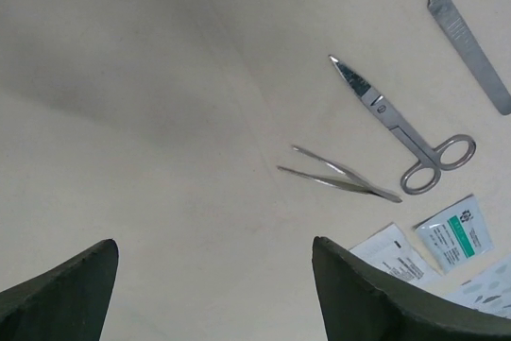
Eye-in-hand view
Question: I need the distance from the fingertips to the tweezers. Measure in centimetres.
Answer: around 13.3 cm

